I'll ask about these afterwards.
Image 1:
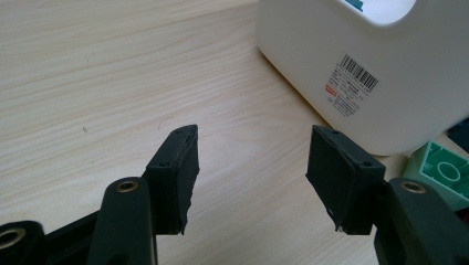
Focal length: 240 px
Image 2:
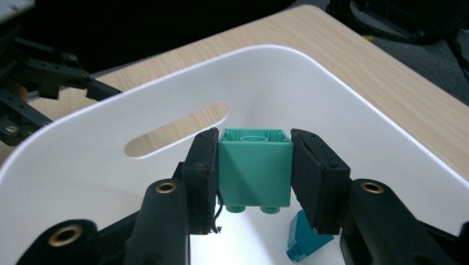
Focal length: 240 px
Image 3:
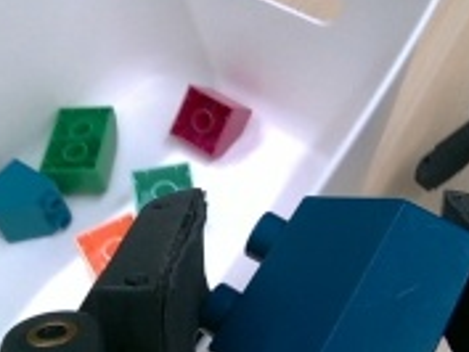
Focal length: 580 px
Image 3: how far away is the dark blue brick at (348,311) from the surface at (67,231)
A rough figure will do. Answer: About 27 cm, straight-line.
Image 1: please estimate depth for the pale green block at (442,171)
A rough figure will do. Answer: Roughly 15 cm.
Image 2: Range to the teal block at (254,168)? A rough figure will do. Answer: 10 cm or so.
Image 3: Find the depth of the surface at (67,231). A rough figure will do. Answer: I'd say 32 cm.
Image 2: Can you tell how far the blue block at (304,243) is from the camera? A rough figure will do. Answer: It's roughly 19 cm from the lens.
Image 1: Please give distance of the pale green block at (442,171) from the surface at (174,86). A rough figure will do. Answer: Around 20 cm.
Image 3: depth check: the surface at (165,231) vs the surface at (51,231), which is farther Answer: The surface at (51,231) is the more distant one.
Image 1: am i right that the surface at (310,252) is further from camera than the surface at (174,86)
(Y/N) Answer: N.
